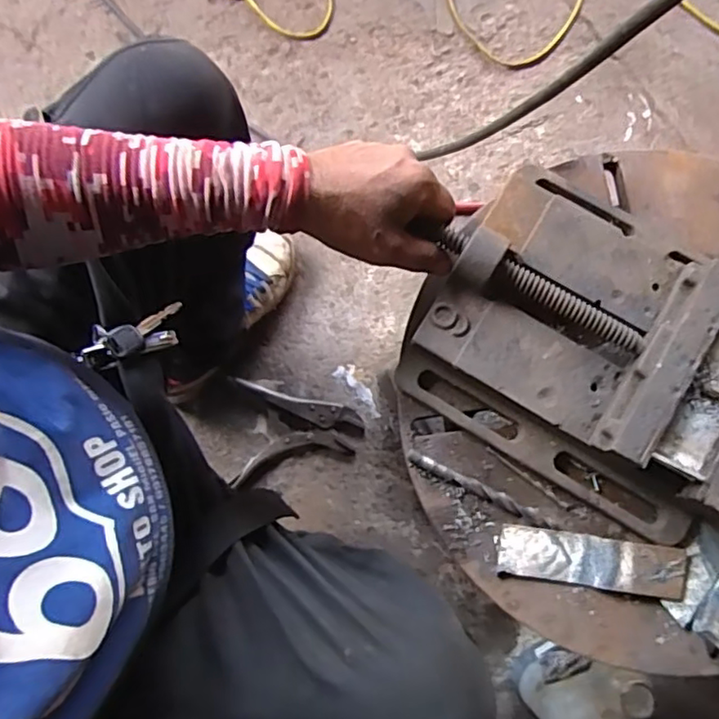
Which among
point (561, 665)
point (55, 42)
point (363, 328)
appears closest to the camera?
point (561, 665)

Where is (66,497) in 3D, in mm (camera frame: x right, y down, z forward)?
(-164, 78, 343)

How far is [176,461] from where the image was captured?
0.48 meters

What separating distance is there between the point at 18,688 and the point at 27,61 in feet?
3.50

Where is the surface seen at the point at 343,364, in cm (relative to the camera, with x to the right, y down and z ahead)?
(-2.3, 0.8, 88.6)

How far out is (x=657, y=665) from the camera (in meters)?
0.43

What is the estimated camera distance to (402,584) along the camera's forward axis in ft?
1.49

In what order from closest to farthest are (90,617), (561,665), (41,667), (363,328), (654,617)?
(41,667), (90,617), (654,617), (561,665), (363,328)

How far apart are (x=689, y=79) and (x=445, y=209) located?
760 millimetres

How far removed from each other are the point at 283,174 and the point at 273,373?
537mm

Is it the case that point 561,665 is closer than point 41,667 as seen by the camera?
No

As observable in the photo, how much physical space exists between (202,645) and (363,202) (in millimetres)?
327

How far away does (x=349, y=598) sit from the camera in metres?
0.43

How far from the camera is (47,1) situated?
3.310ft

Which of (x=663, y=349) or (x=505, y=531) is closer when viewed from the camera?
(x=663, y=349)

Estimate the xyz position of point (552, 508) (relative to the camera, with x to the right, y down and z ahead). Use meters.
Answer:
(0.142, 0.109, 0.450)

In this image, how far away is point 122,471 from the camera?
0.38 m

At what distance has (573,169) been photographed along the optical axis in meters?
0.50

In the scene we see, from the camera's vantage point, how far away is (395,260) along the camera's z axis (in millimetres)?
416

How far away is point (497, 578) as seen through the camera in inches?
17.54

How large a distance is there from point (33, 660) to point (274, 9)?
99.5 centimetres

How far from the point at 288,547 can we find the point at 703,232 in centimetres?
40.7
